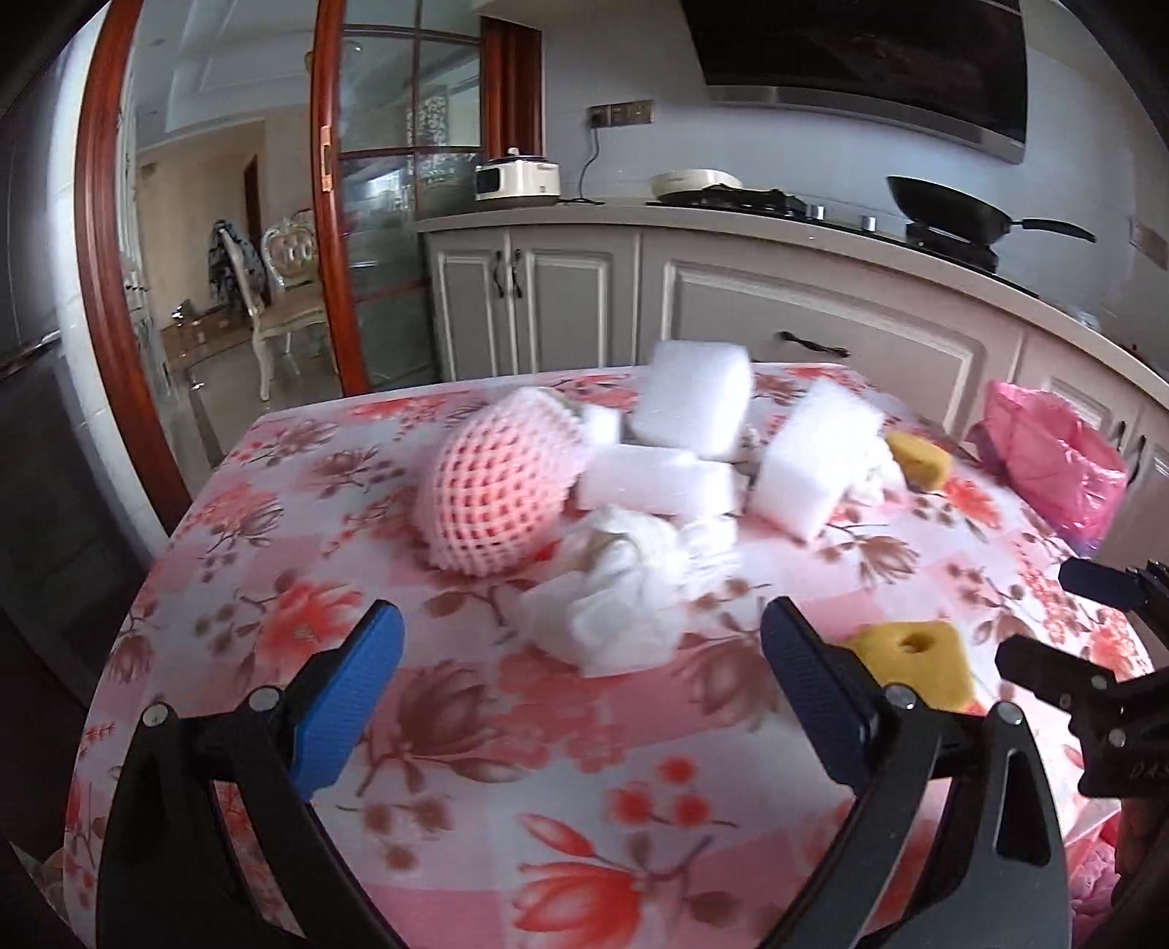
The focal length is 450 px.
To stretch a string straight from the camera to one object, which needs the longer string, the yellow sponge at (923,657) or the white foam block at (695,393)?
the white foam block
If the white foam block at (695,393) tows the yellow sponge behind it, which way is the pair heading in the image, right or left?
left
A speaker who always confuses left and right asks for 'the right one' of the yellow sponge and the white foam block at (695,393) in this picture. Which do they actually want, the yellow sponge or the white foam block at (695,393)?
the white foam block
If the lens is focused on the white foam block at (695,393), should I tell the photographer to turn the focus farther or nearer to sharpen the yellow sponge?
nearer
